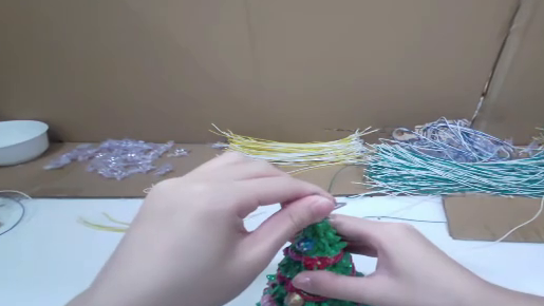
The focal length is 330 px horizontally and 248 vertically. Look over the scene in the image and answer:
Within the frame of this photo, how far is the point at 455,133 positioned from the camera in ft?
1.541

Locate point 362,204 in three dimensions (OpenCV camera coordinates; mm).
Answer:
(116, 89, 412)

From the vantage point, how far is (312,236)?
7.39 inches

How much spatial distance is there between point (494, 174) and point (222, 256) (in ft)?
1.397

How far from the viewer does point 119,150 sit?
0.593 metres

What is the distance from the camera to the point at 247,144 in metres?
0.562

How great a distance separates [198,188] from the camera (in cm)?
14.3

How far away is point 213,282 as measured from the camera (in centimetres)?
13.4

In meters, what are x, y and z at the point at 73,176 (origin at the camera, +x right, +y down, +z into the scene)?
(-0.265, 0.048, 0.533)

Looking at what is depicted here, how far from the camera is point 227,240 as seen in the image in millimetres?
136

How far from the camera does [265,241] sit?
14.9 centimetres

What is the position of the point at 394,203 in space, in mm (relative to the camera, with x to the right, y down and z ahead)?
(159, 89, 407)

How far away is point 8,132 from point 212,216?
59.1cm

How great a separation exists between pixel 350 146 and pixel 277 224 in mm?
402

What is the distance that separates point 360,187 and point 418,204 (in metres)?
0.084

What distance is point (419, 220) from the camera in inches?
14.77
